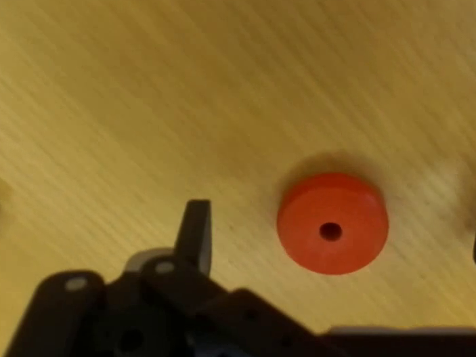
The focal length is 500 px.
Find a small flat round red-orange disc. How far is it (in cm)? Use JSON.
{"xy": [333, 214], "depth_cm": 16.3}
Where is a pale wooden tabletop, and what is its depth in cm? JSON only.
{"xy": [236, 52], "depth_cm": 15.4}
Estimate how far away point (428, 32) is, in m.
0.143
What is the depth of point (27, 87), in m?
0.170
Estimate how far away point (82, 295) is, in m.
0.103
